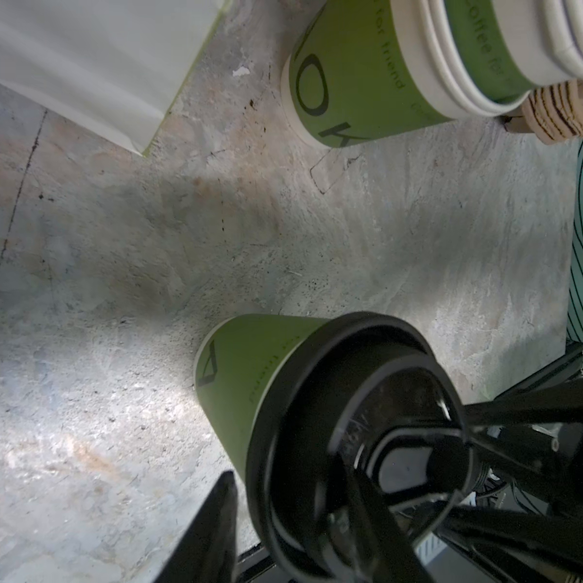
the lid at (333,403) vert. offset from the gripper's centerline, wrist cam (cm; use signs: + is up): 2
